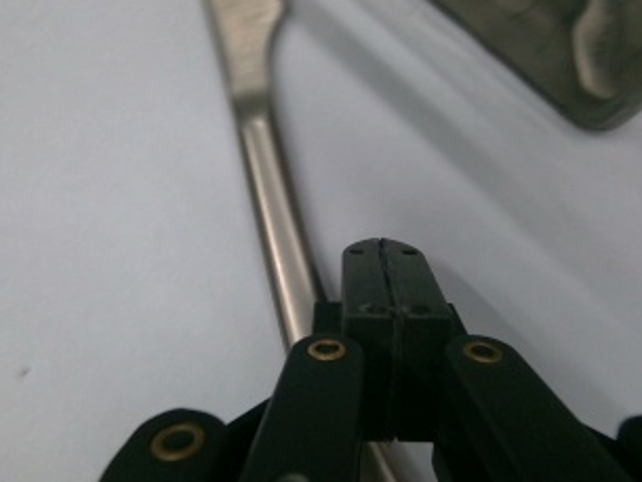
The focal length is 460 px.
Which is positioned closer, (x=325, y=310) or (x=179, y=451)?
(x=179, y=451)

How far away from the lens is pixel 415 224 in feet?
0.366

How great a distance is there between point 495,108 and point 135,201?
9.4 centimetres

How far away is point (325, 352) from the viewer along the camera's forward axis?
0.224 ft

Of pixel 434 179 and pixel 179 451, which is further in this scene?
pixel 434 179

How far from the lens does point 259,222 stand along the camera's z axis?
0.366ft

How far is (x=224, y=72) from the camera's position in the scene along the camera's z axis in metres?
0.120

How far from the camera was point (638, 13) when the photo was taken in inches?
3.36

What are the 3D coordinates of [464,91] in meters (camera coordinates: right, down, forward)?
(0.038, -0.039, 0.119)

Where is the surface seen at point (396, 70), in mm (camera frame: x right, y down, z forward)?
(20, -45, 120)

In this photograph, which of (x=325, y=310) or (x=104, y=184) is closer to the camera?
(x=325, y=310)

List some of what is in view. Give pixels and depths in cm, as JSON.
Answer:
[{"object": "knife handle", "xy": [272, 201], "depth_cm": 11.2}]

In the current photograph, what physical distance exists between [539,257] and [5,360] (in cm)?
12.7

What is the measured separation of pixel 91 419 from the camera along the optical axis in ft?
0.337

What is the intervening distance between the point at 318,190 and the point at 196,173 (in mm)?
31

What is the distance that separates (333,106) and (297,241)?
3.7 centimetres

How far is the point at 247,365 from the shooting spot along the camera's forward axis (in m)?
0.105

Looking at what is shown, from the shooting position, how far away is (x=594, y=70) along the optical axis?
0.101 meters
